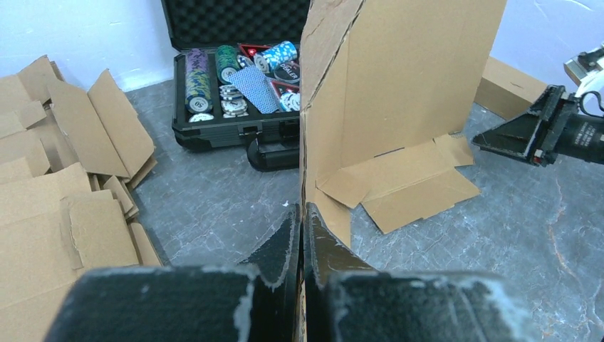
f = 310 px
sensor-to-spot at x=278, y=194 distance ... 43.9 centimetres
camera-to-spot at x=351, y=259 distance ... 8.1 centimetres
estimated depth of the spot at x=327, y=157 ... 42.2 centimetres
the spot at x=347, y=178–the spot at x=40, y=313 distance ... 37.1 centimetres
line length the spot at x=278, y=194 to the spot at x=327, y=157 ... 8.8 centimetres
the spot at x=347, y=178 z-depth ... 44.9 centimetres
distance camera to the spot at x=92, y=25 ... 46.5 centimetres
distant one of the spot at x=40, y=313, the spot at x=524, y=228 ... the spot at x=524, y=228
